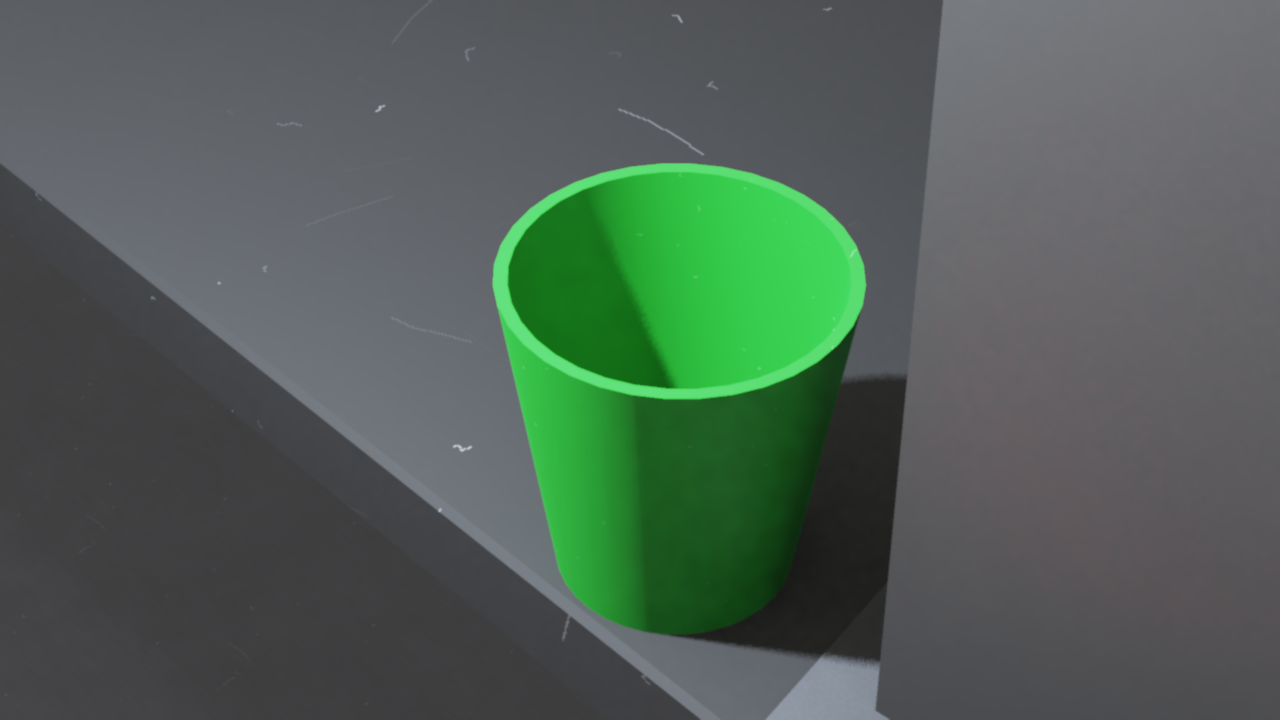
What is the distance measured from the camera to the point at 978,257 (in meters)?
0.480

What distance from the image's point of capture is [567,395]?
541 mm

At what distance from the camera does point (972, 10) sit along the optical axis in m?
0.450

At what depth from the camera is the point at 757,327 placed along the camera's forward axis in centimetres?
60.3

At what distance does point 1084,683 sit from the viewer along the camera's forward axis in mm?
522

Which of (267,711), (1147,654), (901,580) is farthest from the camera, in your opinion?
(267,711)

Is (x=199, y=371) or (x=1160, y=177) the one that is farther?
(x=199, y=371)

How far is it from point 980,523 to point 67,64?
36.3 centimetres

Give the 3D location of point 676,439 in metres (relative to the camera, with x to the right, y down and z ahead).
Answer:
(0.008, 0.017, 0.540)

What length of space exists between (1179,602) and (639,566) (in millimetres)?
132

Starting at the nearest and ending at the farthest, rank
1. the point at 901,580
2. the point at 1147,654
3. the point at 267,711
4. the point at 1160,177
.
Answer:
the point at 1160,177, the point at 1147,654, the point at 901,580, the point at 267,711

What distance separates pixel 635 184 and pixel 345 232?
0.142m

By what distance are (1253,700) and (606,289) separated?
0.602 ft

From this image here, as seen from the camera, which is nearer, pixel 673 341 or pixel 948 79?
pixel 948 79

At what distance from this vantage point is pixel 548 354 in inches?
21.26

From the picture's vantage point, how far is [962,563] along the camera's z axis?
529mm

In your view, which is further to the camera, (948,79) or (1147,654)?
(1147,654)

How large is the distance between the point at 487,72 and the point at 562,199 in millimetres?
192

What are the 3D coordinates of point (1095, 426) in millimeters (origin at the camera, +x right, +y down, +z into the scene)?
(85, 12, 482)

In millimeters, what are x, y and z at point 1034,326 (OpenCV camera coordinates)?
(73, -6, 480)

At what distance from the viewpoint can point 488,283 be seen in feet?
2.262

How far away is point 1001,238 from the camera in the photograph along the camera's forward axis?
0.474m

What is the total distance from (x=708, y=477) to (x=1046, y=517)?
80 millimetres
